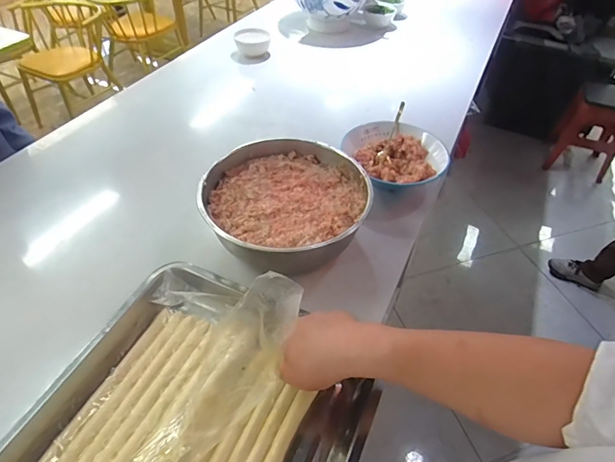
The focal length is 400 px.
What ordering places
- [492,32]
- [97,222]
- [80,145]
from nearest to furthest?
[97,222]
[80,145]
[492,32]

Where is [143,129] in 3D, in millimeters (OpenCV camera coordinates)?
(-391, -242, 956)

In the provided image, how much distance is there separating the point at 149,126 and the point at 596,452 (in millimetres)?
991

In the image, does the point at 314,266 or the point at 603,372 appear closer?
the point at 603,372

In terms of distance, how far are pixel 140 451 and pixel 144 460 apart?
0.045 feet

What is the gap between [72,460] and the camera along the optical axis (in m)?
0.428

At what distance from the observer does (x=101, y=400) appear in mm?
469

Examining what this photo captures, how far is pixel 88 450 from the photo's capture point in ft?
1.427

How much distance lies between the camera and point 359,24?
5.158 ft

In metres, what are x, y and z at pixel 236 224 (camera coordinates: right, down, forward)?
(-0.107, -0.010, 0.610)

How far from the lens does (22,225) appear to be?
808 millimetres

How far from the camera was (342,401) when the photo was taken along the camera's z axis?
51.7 centimetres

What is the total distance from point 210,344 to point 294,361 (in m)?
0.149

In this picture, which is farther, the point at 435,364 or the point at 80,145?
the point at 80,145

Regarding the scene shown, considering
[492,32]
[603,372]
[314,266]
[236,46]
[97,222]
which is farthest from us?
[492,32]

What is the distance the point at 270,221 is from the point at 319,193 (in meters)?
0.111

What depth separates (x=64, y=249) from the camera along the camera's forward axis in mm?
743

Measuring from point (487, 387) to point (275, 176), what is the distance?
471mm

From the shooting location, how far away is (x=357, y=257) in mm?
692

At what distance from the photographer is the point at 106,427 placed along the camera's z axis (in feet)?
1.476

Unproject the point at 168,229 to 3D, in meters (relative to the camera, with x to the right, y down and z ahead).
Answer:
(-0.246, -0.003, 0.711)

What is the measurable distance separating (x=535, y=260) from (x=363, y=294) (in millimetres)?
2213

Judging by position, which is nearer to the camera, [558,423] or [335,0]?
[558,423]
